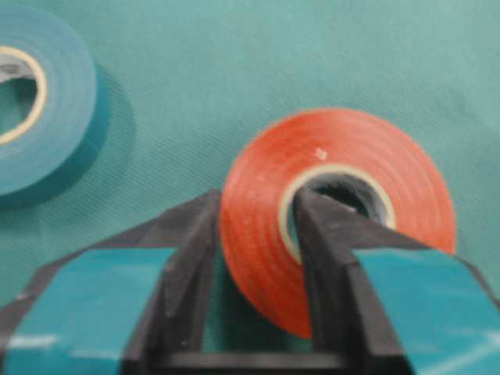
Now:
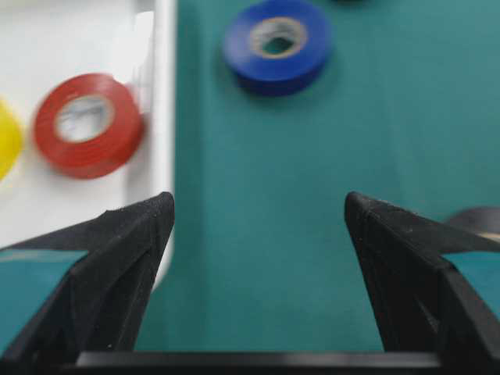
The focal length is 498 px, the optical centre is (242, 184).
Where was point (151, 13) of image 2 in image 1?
out of view
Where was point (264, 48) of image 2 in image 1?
out of view
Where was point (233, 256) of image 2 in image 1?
out of view
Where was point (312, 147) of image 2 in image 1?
out of view
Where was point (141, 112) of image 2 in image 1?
out of view
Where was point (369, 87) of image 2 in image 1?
out of view
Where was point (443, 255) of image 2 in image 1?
on the gripper
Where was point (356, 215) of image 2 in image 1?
on the gripper
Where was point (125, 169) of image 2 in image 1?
out of view
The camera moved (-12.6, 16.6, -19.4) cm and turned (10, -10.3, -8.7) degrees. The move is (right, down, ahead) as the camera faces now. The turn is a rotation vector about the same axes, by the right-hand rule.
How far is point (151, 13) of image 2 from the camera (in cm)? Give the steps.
In image 1: out of view, so can't triangulate
Depth by eye ≈ 39.5 cm
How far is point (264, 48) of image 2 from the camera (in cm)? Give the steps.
In image 1: out of view, so can't triangulate
Depth by eye ≈ 36.8 cm
